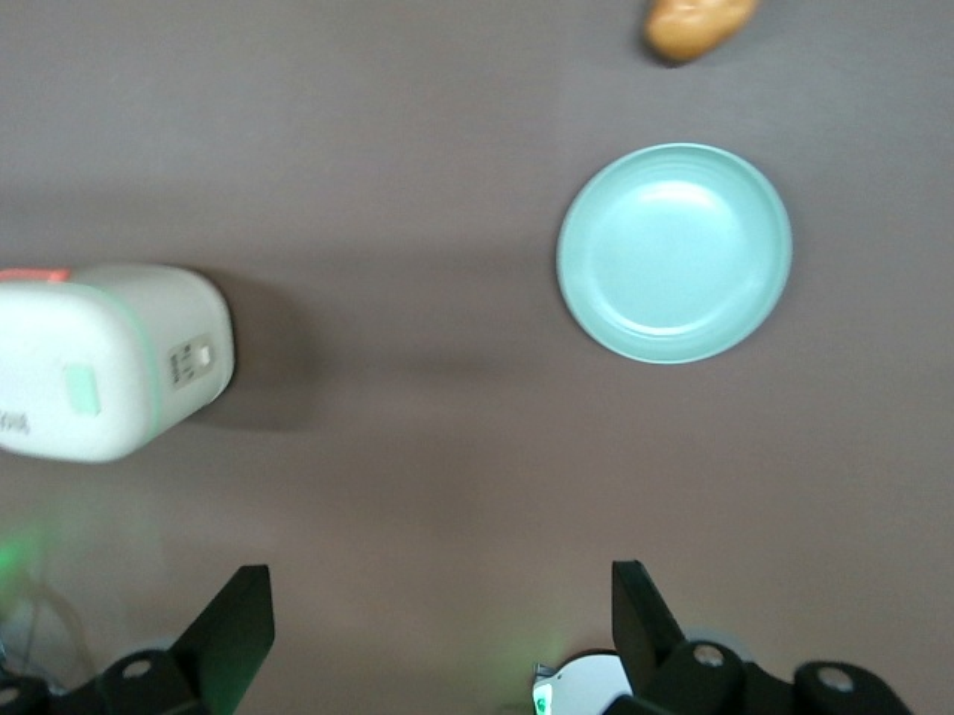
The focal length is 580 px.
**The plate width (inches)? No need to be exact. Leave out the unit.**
8

